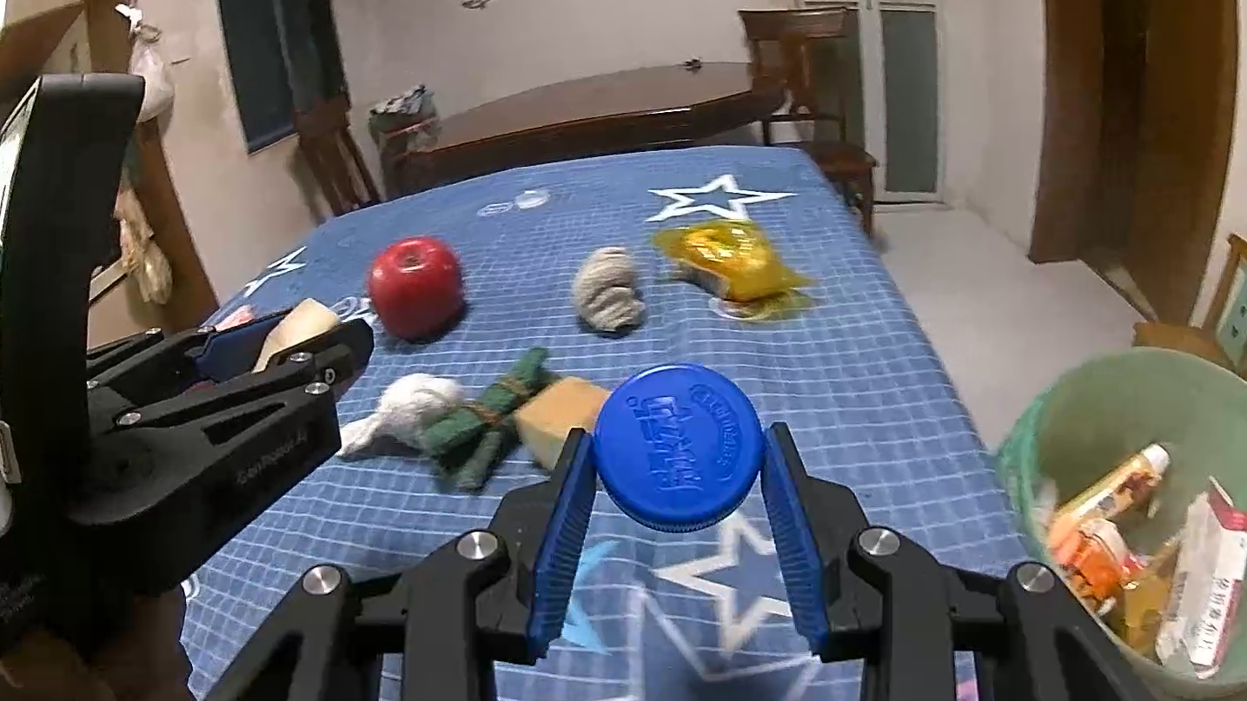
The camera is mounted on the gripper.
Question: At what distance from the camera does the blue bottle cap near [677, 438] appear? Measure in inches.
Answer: 4.4 in.

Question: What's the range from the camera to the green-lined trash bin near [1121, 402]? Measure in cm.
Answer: 26.2 cm.

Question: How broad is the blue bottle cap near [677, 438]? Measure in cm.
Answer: 3.6 cm.

